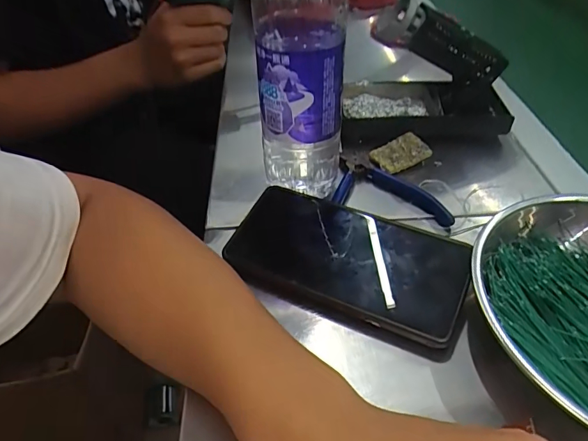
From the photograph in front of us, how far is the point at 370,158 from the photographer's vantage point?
40.9cm

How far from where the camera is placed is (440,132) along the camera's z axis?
0.438 metres

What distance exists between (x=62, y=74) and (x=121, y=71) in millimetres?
142

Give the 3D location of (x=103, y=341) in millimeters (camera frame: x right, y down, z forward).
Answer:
(-351, 223, 810)

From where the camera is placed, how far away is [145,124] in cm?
75.3

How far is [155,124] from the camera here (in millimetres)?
743

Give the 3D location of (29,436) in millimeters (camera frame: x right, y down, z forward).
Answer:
(-470, 384, 779)

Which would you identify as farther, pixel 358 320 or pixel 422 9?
pixel 422 9

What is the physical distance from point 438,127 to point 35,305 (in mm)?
372

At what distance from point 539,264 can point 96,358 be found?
75.0 cm

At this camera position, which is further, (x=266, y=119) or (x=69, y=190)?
(x=266, y=119)

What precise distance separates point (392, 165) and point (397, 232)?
107mm

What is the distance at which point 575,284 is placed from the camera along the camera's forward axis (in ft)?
0.939

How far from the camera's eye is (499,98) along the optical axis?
0.429 m

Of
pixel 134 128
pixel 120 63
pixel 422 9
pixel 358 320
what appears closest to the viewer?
pixel 358 320

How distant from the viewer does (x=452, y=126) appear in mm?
436

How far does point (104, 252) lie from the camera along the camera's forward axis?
0.286m

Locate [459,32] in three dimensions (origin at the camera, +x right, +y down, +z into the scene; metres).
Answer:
(0.152, -0.172, 0.404)

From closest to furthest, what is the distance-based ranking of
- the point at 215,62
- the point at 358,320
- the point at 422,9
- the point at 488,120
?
the point at 358,320
the point at 422,9
the point at 488,120
the point at 215,62

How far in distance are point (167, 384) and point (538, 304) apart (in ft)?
2.892

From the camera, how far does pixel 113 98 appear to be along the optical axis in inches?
28.66

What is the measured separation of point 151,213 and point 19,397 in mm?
649

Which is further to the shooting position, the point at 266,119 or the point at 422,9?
the point at 422,9
